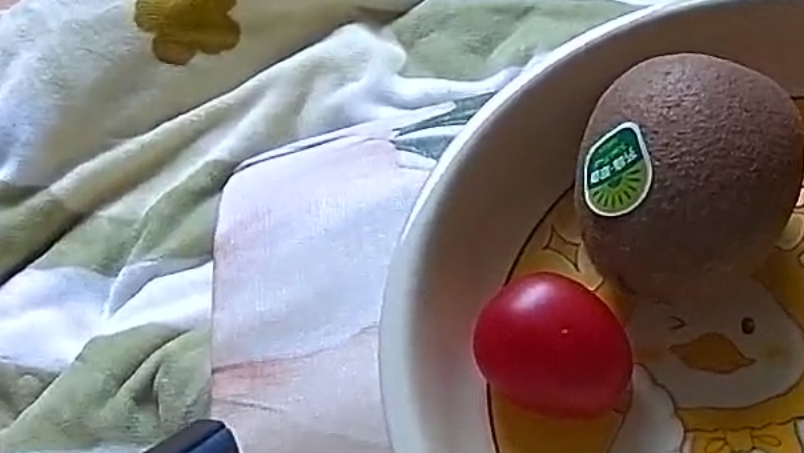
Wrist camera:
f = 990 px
> A vertical line sweeps across the photo from right to left. Which does it reach last, the red cherry tomato at pixel 554,348 or the kiwi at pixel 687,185?
the red cherry tomato
> Which edge of the photo, left or right, is the kiwi nearer to?
right
> To slip past the red cherry tomato at pixel 554,348 without contact, should the gripper travel along the right or left part of the frame?
left
